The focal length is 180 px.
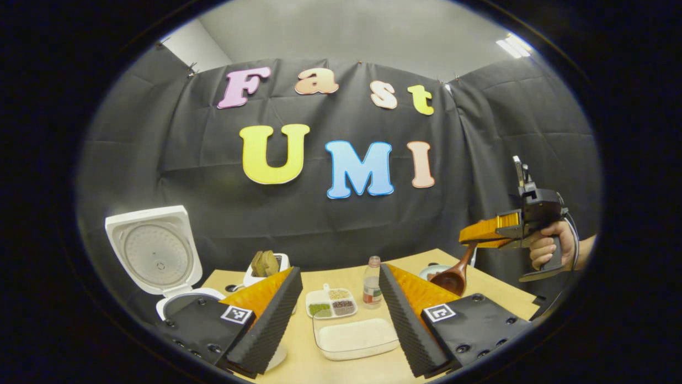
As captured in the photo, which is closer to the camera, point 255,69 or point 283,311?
point 283,311

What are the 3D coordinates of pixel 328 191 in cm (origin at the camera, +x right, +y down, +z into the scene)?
(-6.7, -0.3, 90.3)

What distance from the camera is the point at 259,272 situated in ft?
1.569

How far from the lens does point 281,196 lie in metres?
0.849

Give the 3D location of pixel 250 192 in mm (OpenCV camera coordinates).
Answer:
(-453, 3, 803)

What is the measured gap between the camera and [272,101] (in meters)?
0.805

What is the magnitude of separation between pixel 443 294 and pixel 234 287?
83.6cm

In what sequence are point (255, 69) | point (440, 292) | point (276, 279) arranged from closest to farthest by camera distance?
point (440, 292) < point (276, 279) < point (255, 69)

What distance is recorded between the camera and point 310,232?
0.895 m

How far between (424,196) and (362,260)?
556mm

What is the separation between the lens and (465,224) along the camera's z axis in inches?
34.53

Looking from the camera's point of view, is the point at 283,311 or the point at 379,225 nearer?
the point at 283,311

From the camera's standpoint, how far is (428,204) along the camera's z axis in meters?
0.948

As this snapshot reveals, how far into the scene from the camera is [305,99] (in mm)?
842

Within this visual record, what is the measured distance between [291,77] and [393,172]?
34.95 inches

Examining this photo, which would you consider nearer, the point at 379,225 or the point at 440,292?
the point at 440,292

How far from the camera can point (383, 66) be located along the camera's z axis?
3.015 ft

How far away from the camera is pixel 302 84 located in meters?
0.834

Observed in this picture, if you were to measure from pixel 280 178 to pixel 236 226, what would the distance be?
371 mm

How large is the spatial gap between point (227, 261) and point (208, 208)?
1.154 feet

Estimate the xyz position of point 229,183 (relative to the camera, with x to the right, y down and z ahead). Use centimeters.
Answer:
(-56.8, -4.8, 76.6)

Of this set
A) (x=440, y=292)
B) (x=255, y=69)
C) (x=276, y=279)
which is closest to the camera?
(x=440, y=292)

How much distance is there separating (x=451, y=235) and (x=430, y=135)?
2.368ft
